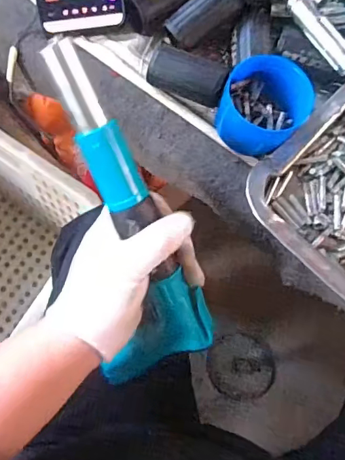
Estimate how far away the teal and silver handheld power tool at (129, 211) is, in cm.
33.3
